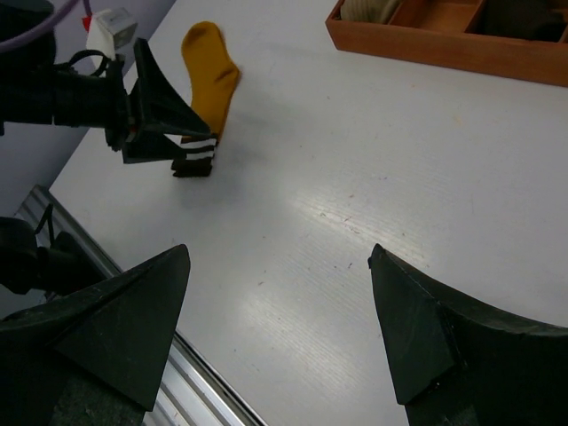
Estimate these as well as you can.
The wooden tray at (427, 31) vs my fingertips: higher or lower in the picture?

higher

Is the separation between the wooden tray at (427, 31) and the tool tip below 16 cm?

no

